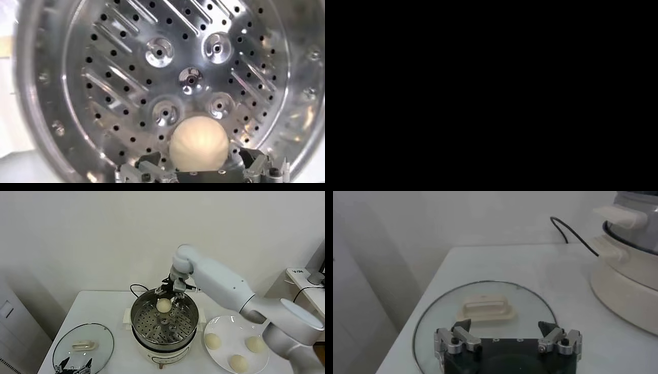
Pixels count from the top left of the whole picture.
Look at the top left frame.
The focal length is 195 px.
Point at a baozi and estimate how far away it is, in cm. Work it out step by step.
Position in the image: (198, 143)
Endpoints: (170, 143), (228, 143)
Apparent size = 228 - 170 = 58 px
Actual size ~ 7.7 cm
Distance = focal length * actual size / apparent size = 195 * 7.7 / 58 = 25.9 cm
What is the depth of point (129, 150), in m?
0.247
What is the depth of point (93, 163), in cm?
21.9
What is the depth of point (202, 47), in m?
0.238
